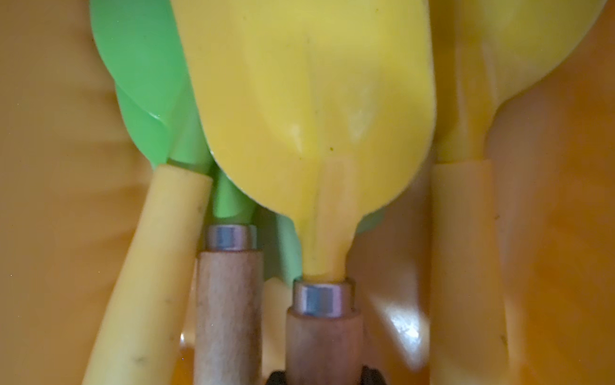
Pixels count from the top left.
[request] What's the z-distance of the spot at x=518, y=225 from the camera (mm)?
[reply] 103mm.
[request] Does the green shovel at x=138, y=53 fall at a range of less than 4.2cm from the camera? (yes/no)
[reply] No.
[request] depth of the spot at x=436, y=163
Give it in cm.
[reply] 9.5cm.
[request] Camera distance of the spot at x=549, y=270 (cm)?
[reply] 9.3cm.
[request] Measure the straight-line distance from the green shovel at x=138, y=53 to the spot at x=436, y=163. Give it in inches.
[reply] 3.8in.
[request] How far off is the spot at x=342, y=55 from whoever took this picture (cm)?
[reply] 7.7cm.
